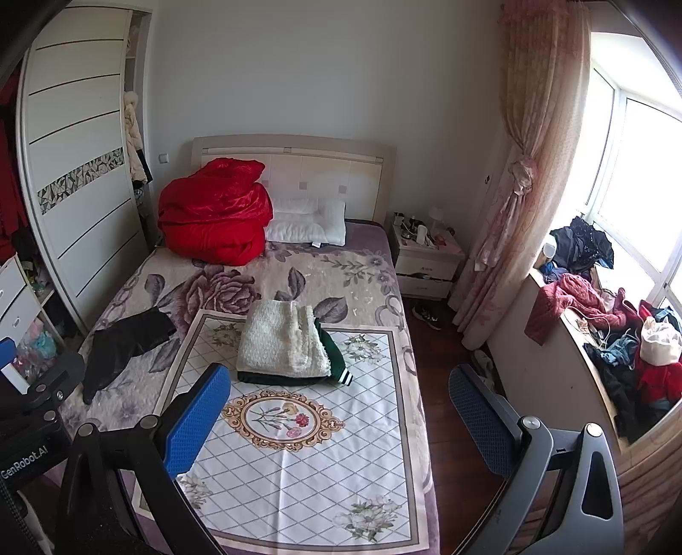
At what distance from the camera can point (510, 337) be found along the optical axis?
1.284 m

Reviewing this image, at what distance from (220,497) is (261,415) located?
32.2 centimetres

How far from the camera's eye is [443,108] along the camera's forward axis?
1.351 metres

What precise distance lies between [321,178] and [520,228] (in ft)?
4.152

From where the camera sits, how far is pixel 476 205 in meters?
1.774

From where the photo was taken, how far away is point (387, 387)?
35.85 inches

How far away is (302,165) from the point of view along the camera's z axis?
5.260 ft

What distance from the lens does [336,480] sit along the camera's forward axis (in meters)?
0.623

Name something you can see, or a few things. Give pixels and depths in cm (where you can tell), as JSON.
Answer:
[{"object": "windowsill", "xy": [573, 331]}, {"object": "nightstand", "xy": [426, 261], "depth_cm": 173.5}]

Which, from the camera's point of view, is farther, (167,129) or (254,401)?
(167,129)

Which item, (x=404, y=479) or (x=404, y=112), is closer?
(x=404, y=479)

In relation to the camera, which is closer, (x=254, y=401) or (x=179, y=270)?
(x=254, y=401)

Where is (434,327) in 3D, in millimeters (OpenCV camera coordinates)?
(662, 266, 1708)

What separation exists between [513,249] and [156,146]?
8.403 ft

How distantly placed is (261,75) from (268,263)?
1.261 meters

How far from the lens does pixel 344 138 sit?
153.3cm

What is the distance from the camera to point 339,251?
158.3 centimetres

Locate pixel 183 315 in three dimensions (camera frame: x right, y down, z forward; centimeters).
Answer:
(-71.5, 12.6, 107.6)
